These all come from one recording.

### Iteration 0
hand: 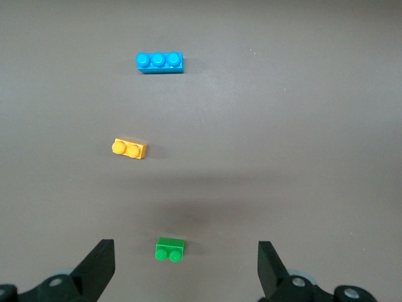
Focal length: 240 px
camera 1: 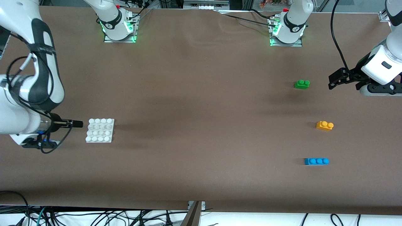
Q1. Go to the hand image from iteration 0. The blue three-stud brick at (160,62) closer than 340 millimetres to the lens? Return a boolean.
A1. false


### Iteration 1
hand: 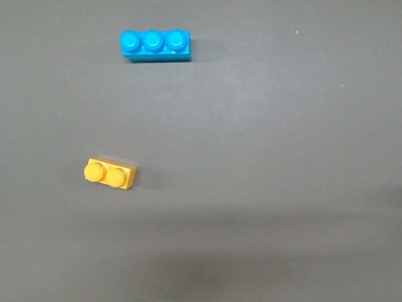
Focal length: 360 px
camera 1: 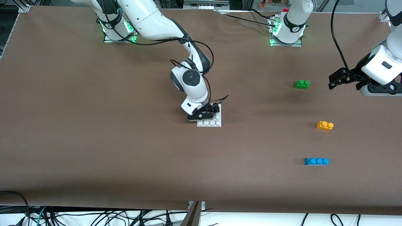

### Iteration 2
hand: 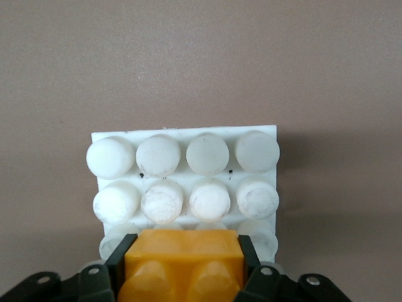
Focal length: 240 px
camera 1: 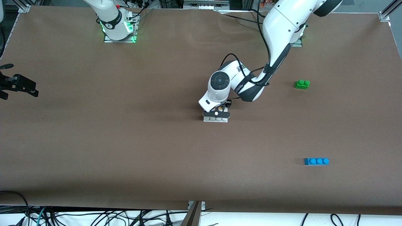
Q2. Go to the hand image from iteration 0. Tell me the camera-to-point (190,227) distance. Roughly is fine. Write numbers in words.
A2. five hundred eighty-three millimetres

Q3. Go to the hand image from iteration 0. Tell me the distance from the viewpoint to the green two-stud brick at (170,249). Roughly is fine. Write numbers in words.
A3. five hundred forty-seven millimetres

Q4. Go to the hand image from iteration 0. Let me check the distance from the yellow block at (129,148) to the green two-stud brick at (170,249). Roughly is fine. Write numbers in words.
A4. two hundred forty-three millimetres

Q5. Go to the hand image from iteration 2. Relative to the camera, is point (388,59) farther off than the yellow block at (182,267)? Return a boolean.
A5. true

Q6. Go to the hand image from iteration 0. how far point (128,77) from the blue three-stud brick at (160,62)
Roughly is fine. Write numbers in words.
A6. ninety-eight millimetres

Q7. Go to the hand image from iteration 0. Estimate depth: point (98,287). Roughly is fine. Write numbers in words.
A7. one hundred twenty-six millimetres

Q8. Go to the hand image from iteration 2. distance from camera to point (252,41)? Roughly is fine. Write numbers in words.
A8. one hundred sixty-one millimetres

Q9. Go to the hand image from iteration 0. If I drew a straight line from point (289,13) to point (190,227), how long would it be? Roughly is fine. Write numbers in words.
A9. five hundred thirty-four millimetres

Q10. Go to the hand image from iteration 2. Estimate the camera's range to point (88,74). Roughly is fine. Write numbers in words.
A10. one hundred sixty-five millimetres

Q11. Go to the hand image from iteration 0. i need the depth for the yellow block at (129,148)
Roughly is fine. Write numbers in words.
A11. five hundred fourteen millimetres

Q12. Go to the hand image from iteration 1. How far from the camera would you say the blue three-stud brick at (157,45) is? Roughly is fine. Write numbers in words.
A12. five hundred eight millimetres

